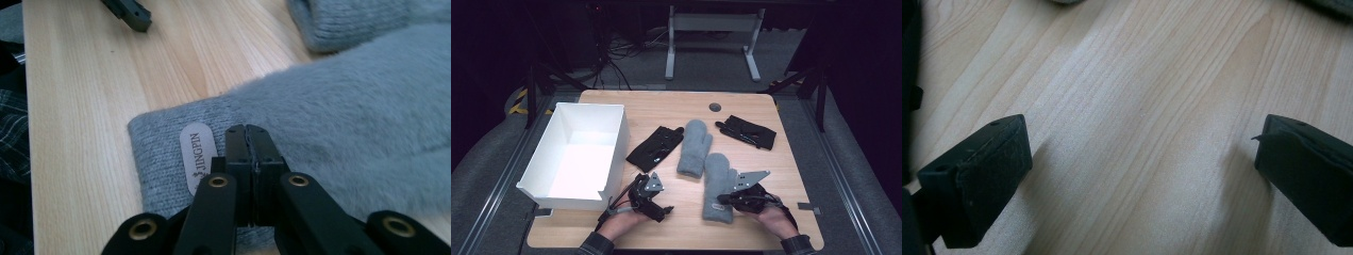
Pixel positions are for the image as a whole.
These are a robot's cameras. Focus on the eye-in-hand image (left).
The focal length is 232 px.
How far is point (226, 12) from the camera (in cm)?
19.6
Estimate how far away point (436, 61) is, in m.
0.143
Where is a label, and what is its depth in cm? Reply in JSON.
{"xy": [197, 157], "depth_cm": 11.3}
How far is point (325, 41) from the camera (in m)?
0.151
